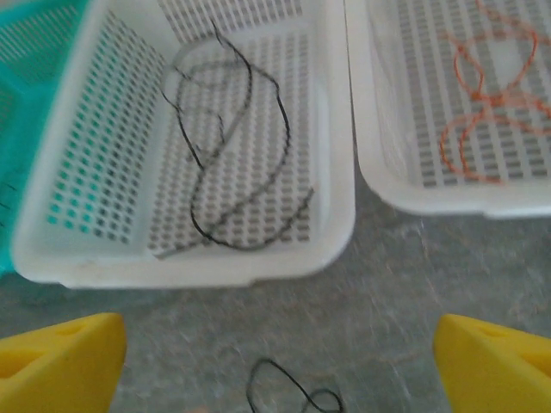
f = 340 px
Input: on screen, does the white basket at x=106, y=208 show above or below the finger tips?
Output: above
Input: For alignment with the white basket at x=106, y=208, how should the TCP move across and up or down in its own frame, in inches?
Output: 6.6 inches left, 2.9 inches down
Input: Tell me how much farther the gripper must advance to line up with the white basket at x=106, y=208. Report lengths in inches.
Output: 8.7 inches
